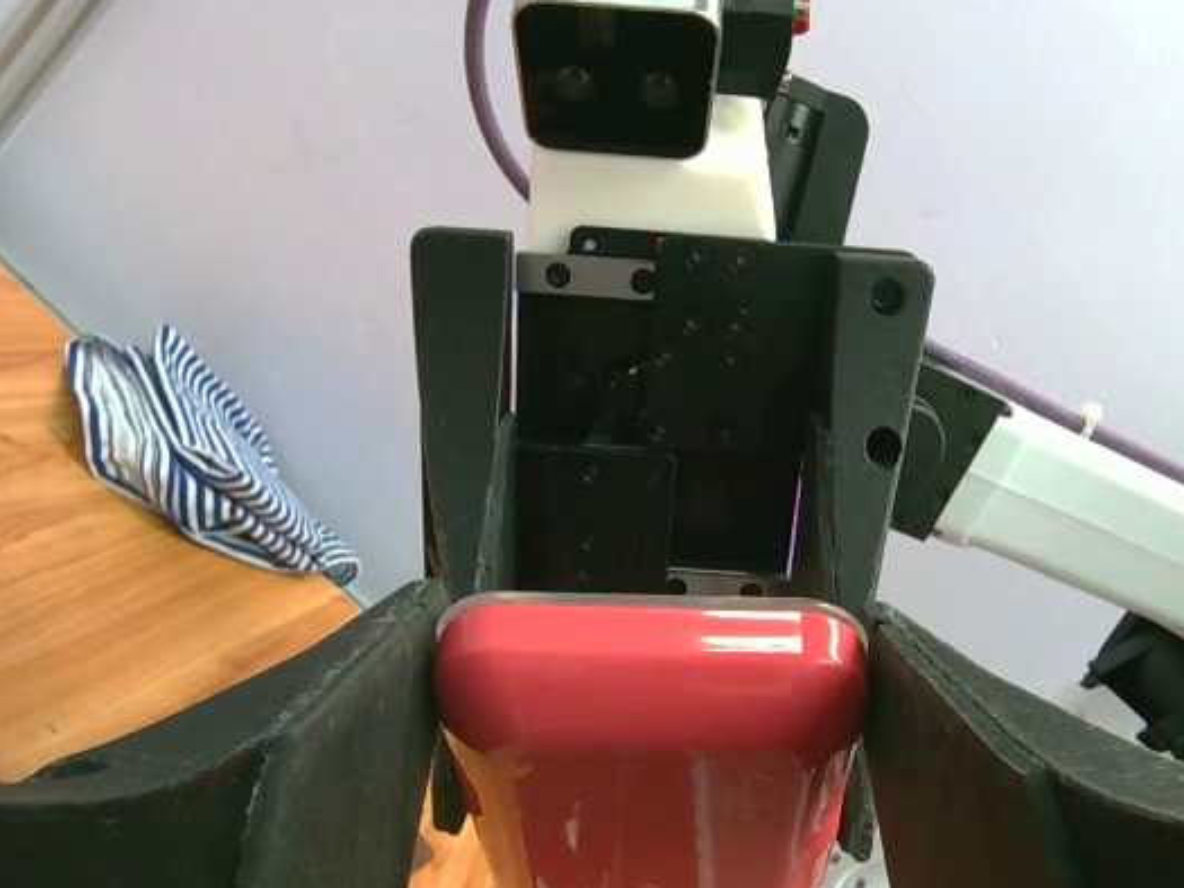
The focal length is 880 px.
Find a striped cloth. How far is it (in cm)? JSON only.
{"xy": [174, 440], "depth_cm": 55.8}
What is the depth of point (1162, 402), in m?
0.674
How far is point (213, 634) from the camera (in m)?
0.504
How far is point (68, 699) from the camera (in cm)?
39.6
